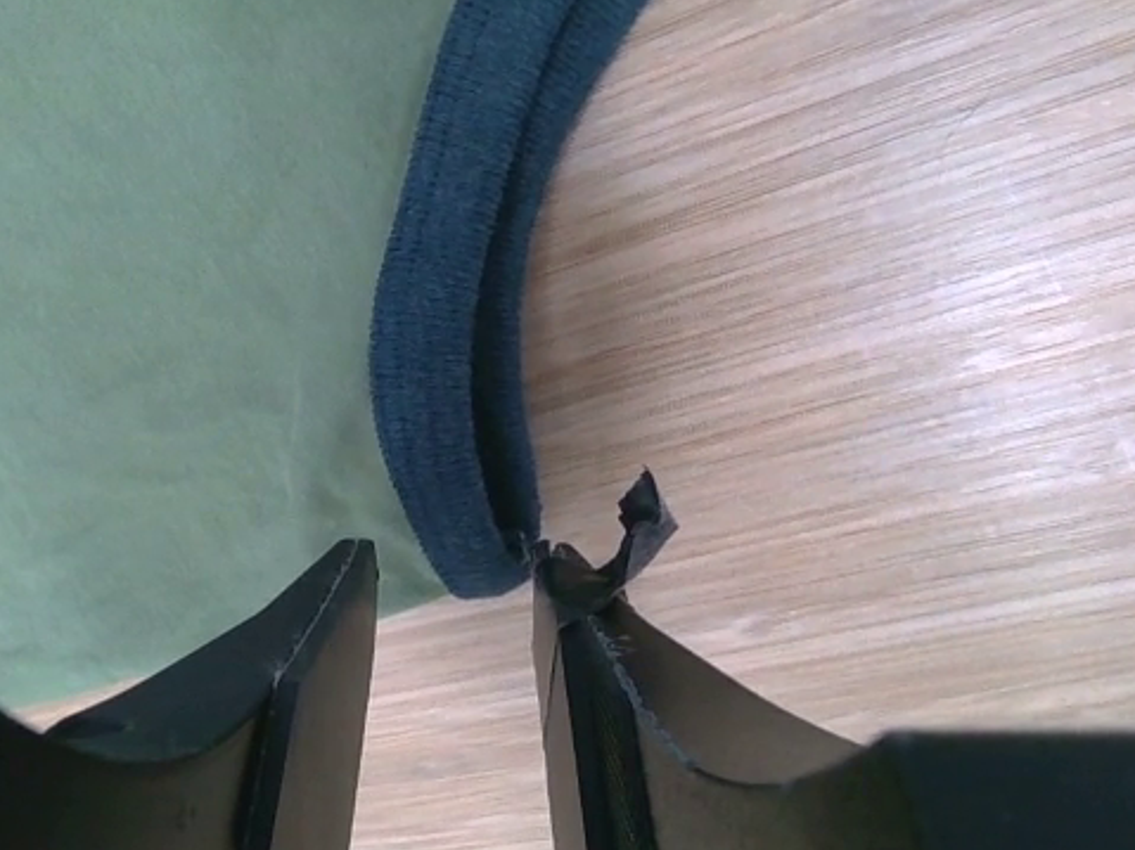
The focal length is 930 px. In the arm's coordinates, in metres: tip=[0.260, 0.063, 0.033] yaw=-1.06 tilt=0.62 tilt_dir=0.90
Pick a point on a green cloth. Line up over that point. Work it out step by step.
Green cloth: at (50, 183)
Where the gripper would land: (467, 540)
Gap right in the picture ~ -0.081 m
Gap up in the picture ~ 0.057 m
Picture right, in the arm's axes = (cos(yaw), sin(yaw)) = (cos(-1.06), sin(-1.06)) = (0.489, -0.872)
Picture up, in the arm's axes = (-sin(yaw), cos(yaw)) = (0.872, 0.489)
Move = gap right * picture right + gap up * picture up = -0.081 * (0.489, -0.872) + 0.057 * (0.872, 0.489) = (0.010, 0.099) m
Goal = tip + move = (0.260, 0.063) + (0.010, 0.099) = (0.270, 0.162) m
Length of the move = sqrt(0.010**2 + 0.099**2) = 0.100 m
Lined up before the move (within 0.02 m)? 0.100 >= 0.02, so no
